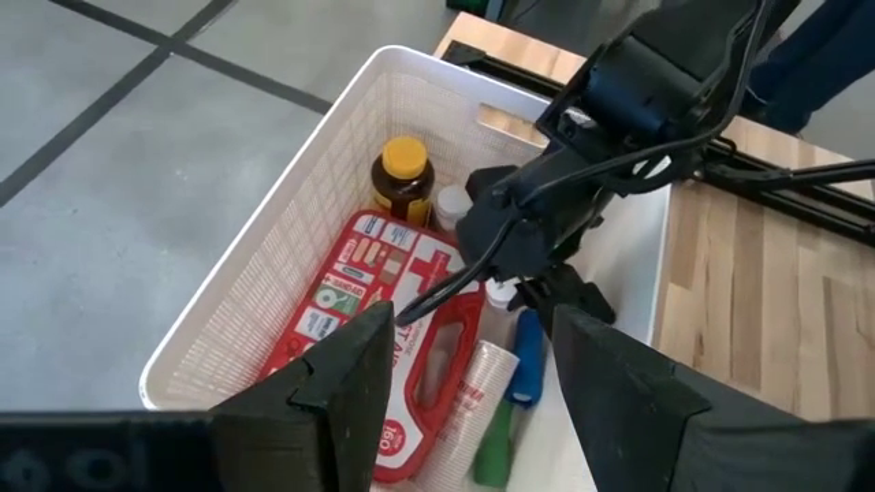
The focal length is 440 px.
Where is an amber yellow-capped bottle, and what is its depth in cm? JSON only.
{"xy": [405, 172], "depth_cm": 45.4}
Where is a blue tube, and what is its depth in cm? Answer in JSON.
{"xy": [527, 358], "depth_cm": 46.3}
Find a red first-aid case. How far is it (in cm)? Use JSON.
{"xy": [339, 293], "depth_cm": 42.8}
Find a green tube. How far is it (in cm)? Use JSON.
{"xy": [488, 448], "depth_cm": 43.3}
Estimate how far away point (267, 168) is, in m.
1.610
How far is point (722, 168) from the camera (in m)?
0.678
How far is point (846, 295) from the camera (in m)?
0.625
